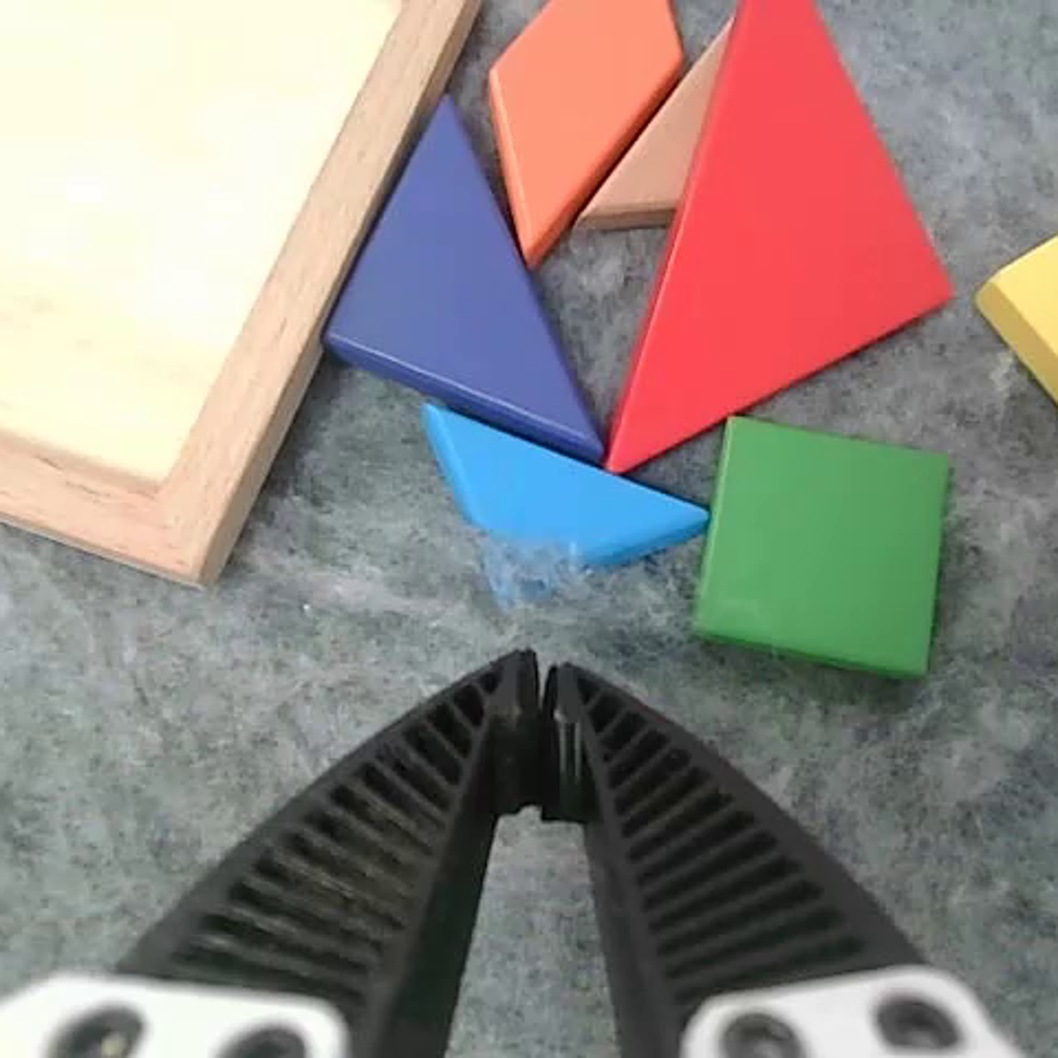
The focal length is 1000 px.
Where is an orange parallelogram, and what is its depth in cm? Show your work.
Position in the image: (578, 104)
Edge pixels: (501, 56), (624, 150)
Apparent size = √((624 − 501)² + (150 − 56)²) = 155 px
Actual size ≈ 2.7 cm
Depth = focal length × actual size / apparent size = 1000 × 2.7 / 155 = 17.4 cm
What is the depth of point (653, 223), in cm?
17.2
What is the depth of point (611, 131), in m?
0.17
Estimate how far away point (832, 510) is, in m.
0.15
